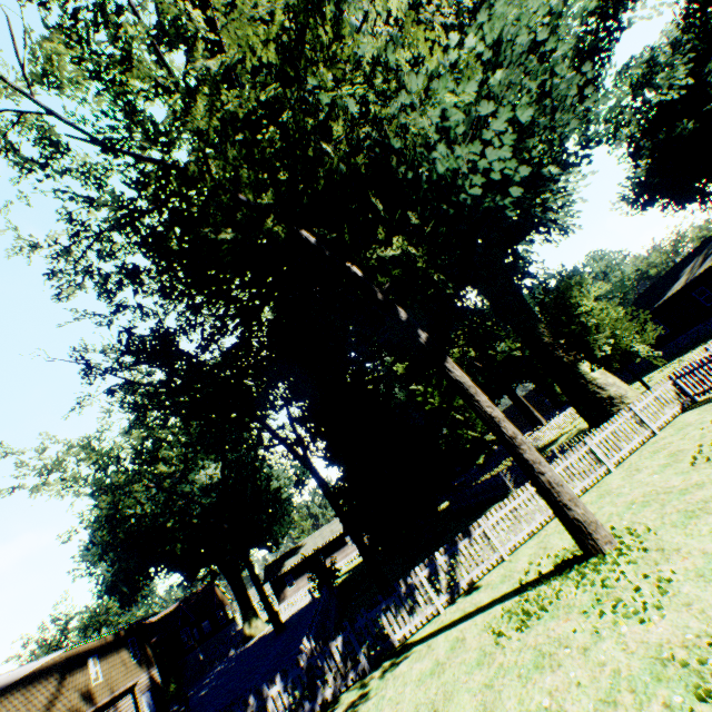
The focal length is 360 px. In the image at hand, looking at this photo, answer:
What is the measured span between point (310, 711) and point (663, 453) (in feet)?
40.1

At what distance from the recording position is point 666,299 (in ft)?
109

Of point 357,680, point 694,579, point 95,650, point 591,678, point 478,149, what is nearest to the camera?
point 591,678

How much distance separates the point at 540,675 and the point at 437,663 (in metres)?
3.14

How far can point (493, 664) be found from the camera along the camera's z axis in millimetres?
6270

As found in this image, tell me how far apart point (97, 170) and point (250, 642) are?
47.3 meters

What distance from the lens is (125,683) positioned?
82.5ft

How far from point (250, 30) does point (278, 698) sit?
15.4m

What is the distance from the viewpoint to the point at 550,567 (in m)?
8.41

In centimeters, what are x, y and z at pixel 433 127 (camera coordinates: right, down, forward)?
(243, -719, 1120)

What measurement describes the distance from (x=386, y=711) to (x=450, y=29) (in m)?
24.8

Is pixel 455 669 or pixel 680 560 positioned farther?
pixel 455 669

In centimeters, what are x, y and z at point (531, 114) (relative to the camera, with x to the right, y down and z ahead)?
(513, -709, 1043)

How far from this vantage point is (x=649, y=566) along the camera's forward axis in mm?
6008

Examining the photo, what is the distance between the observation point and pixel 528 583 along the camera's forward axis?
27.4ft

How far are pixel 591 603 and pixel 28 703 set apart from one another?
1239 inches

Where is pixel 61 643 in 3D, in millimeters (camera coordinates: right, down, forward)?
(-49465, 48343, 59844)

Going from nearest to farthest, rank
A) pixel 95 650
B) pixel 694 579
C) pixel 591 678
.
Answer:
pixel 591 678, pixel 694 579, pixel 95 650

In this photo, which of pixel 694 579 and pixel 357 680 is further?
pixel 357 680

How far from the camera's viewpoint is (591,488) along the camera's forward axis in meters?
12.0

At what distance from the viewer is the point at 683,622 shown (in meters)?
4.49

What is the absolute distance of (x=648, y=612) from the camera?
5.05 meters
